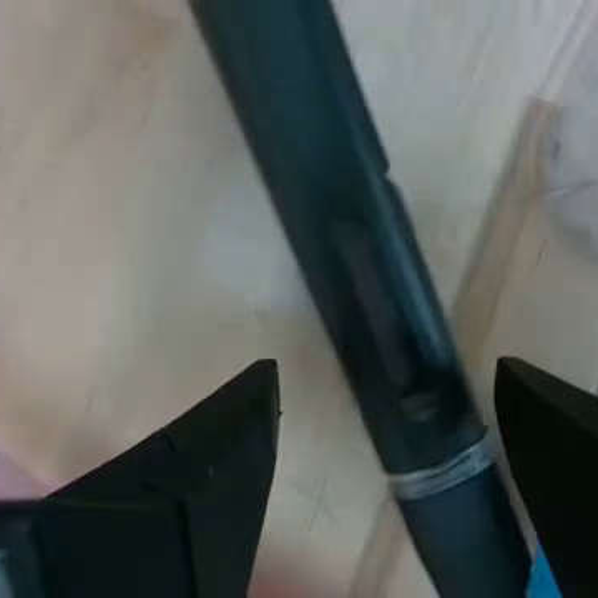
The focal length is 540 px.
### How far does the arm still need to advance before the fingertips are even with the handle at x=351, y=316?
Around 0.020 meters forward.

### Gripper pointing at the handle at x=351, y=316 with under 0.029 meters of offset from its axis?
Yes.

